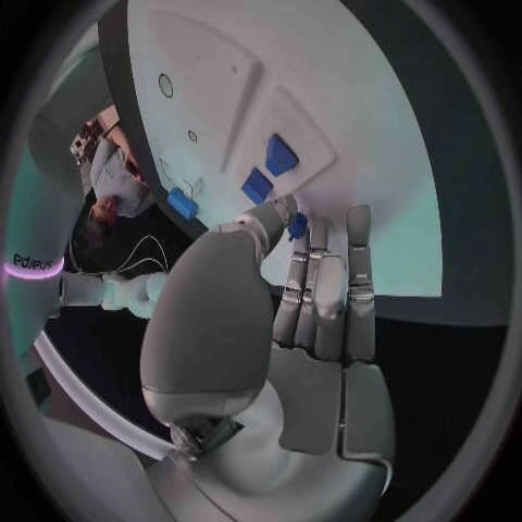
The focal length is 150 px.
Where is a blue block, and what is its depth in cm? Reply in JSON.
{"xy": [282, 158], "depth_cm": 8.6}
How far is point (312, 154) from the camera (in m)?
0.084
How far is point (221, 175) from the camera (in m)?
0.157
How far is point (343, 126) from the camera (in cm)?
6.5
